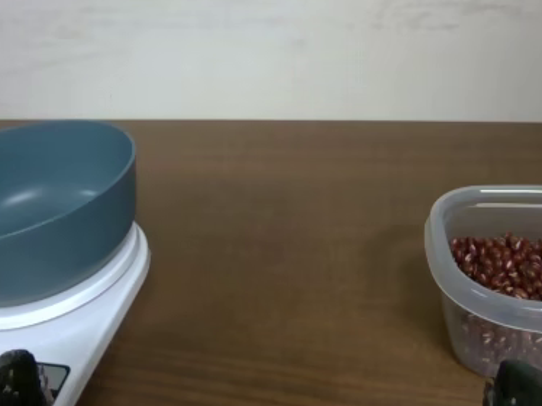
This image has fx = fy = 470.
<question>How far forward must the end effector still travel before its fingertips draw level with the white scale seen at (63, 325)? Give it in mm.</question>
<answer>About 166 millimeters.</answer>
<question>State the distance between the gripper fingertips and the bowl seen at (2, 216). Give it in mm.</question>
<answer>About 345 millimeters.</answer>
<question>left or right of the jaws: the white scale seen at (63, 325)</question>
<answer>Left.</answer>
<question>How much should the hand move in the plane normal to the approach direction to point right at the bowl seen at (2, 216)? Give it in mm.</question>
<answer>212 millimeters to the left, then 89 millimeters down.</answer>
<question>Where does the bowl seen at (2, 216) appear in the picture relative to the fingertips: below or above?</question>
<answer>Above.</answer>
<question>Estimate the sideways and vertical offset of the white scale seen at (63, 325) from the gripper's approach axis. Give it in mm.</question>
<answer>132 millimeters to the left, then 121 millimeters down.</answer>
